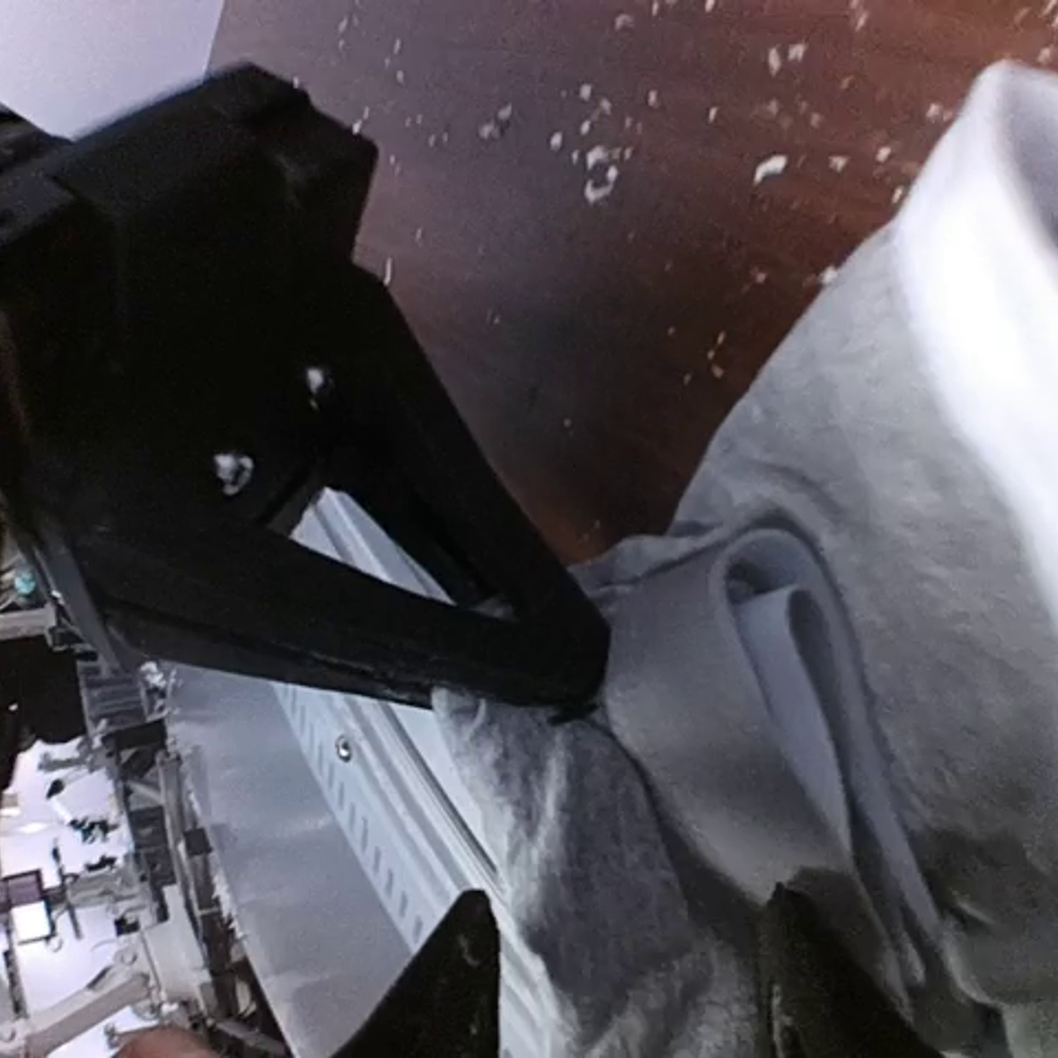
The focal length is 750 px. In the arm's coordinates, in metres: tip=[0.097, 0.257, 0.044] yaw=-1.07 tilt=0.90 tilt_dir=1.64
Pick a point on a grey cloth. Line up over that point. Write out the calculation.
Grey cloth: pixel (1032, 428)
Where the gripper would land: (679, 900)
Offset right in the image ~ 0.040 m
Offset up in the image ~ 0.066 m
Image right, in the arm's axes = (cos(yaw), sin(yaw)) = (cos(-1.07), sin(-1.07)) = (0.480, -0.877)
Image up, in the arm's axes = (-sin(yaw), cos(yaw)) = (0.877, 0.480)
Move = offset right * image right + offset up * image up = 0.040 * (0.480, -0.877) + 0.066 * (0.877, 0.480) = (0.077, -0.003) m
Goal = tip + move = (0.097, 0.257) + (0.077, -0.003) = (0.174, 0.254) m
Distance to move = sqrt(0.077**2 + (-0.003)**2) = 0.077 m
Lined up to begin with (within 0.02 m)? 0.077 >= 0.02, so no
